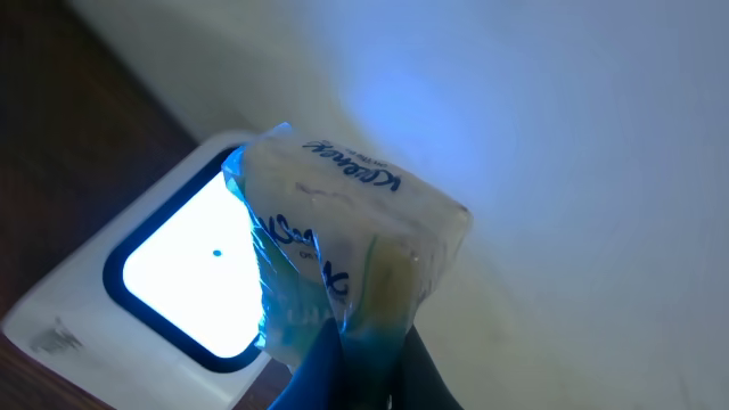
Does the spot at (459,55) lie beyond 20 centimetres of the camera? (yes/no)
no
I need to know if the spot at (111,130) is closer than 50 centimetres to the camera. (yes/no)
yes
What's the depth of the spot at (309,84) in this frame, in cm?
That's 19.6 centimetres.
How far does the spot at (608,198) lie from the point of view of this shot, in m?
Looks like 0.169 metres.
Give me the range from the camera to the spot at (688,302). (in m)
About 0.184 metres from the camera.
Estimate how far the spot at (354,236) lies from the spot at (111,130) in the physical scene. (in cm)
Estimated: 20.4 centimetres.
